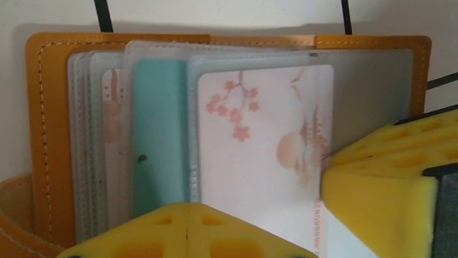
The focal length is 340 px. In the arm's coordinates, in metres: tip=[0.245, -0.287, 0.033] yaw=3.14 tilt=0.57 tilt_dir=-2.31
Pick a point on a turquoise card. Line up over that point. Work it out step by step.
Turquoise card: at (160, 99)
Spot straight below the gripper: (175, 208)
Error right in the picture ≈ -0.004 m
Error up in the picture ≈ 0.033 m
Picture right, in the arm's axes = (cos(yaw), sin(yaw)) = (cos(3.14), sin(3.14)) = (-1.000, 0.002)
Picture up, in the arm's axes = (-sin(yaw), cos(yaw)) = (-0.002, -1.000)
Move = error right × picture right + error up × picture up = -0.004 × (-1.000, 0.002) + 0.033 × (-0.002, -1.000) = (0.004, -0.033) m
Target = tip + move = (0.245, -0.287) + (0.004, -0.033) = (0.249, -0.320) m
Distance to move = √(0.004² + (-0.033)²) = 0.033 m
Lined up to begin with (within 0.02 m)? 0.033 ≥ 0.02, so no
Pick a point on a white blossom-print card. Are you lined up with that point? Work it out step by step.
White blossom-print card: at (264, 128)
Spot straight below the gripper: (175, 208)
Error right in the picture ≈ 0.033 m
Error up in the picture ≈ 0.023 m
Picture right, in the arm's axes = (cos(yaw), sin(yaw)) = (cos(3.14), sin(3.14)) = (-1.000, 0.002)
Picture up, in the arm's axes = (-sin(yaw), cos(yaw)) = (-0.002, -1.000)
Move = error right × picture right + error up × picture up = 0.033 × (-1.000, 0.002) + 0.023 × (-0.002, -1.000) = (-0.033, -0.023) m
Target = tip + move = (0.245, -0.287) + (-0.033, -0.023) = (0.212, -0.310) m
Distance to move = √((-0.033)² + (-0.023)²) = 0.040 m
Lined up (within 0.02 m)? 0.040 ≥ 0.02, so no
